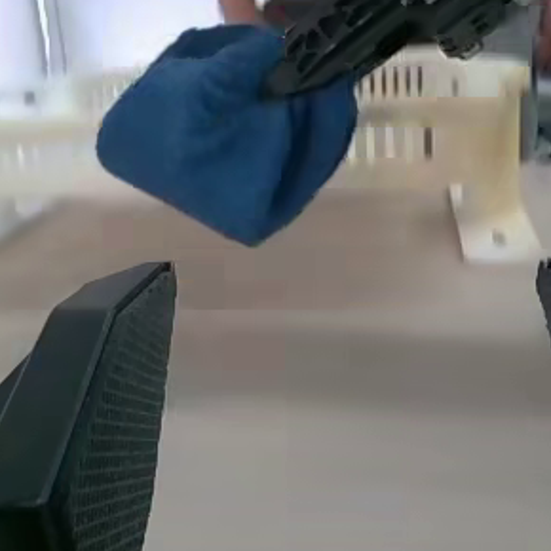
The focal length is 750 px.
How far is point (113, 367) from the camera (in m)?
0.07
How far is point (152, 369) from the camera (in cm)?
8.9
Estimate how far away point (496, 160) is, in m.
0.37
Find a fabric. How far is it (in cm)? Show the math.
Pixel: (240, 160)
Edge pixels: (147, 73), (319, 185)
Size in the image = √((319 − 147)² + (185 − 73)²) = 205 px
Actual size ≈ 8.5 cm
Depth = focal length × actual size / size in the image = 750 × 8.5 / 205 = 31.1 cm
